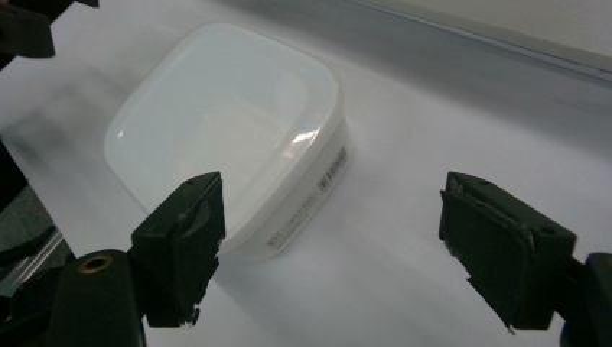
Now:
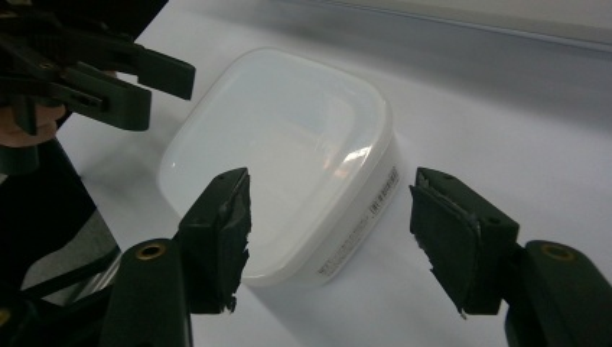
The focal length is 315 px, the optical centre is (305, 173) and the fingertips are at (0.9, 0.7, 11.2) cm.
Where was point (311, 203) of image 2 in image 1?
[261, 178]
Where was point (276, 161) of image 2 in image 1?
[228, 136]
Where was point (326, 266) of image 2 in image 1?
[275, 239]
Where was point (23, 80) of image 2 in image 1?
out of view
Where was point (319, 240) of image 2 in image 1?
[268, 212]
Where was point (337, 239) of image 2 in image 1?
[285, 213]
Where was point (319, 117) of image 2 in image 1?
[273, 96]
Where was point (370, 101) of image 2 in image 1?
[323, 83]
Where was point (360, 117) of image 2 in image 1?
[312, 98]
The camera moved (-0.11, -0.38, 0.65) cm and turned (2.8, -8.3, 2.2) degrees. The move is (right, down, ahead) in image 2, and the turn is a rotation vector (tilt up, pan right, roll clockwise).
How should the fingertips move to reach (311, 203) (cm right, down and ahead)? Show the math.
Match in image 1: (261, 178)
Lens distortion: small
With the camera's turn undone = (261, 178) rotated by (-2.8, 8.3, -2.2) degrees = (307, 194)
Disparity in y = 194 - 203 = -9 px, too small to triangulate
Depth: about 13.7 cm
Right of the camera = (x - centre x) * depth / focal length = (311 - 305) * 13.7 / 315 = 0.3 cm
Down from the camera = (y - centre y) * depth / focal length = (203 - 173) * 13.7 / 315 = 1.3 cm
From the fingertips = (right, down, depth) - fingertips = (0.3, 1.3, 13.7) - (0.9, 0.7, 11.2) = (-0.6, 0.6, 2.5) cm
Would closing now pinch that exact spot? no
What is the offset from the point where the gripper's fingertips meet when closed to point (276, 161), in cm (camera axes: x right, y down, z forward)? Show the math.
Match in image 1: (228, 136)
Lens distortion: small
With the camera's turn undone = (228, 136) rotated by (-2.8, 8.3, -2.2) degrees = (274, 154)
Disparity in y = 154 - 161 = -7 px, too small to triangulate
Depth: about 15.6 cm
Right of the camera = (x - centre x) * depth / focal length = (276 - 305) * 15.6 / 315 = -1.4 cm
Down from the camera = (y - centre y) * depth / focal length = (161 - 173) * 15.6 / 315 = -0.6 cm
From the fingertips = (right, down, depth) - fingertips = (-1.4, -0.6, 15.6) - (0.9, 0.7, 11.2) = (-2.3, -1.3, 4.4) cm
Would closing now pinch that exact spot? no
